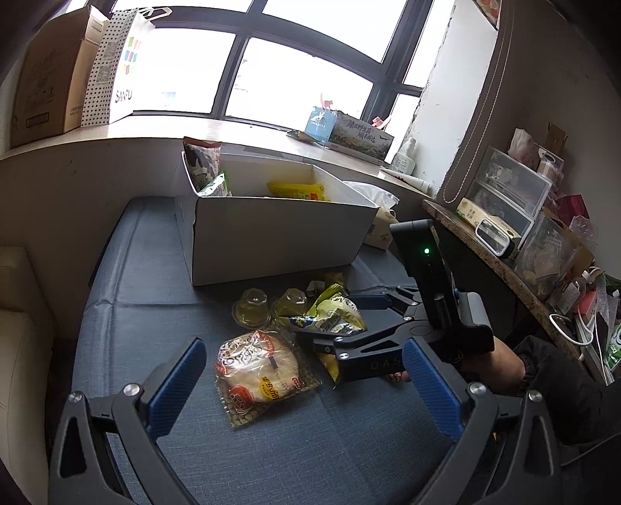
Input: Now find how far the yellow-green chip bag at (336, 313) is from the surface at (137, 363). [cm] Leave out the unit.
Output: 20.8
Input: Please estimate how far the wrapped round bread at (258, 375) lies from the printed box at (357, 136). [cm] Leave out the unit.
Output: 91.6
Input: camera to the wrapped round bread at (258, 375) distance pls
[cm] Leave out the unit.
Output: 19.7
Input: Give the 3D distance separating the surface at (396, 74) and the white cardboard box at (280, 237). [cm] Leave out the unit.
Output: 118.8
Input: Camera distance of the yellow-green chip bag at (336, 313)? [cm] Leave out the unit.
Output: 23.9
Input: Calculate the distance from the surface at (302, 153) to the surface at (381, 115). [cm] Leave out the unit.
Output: 77.4
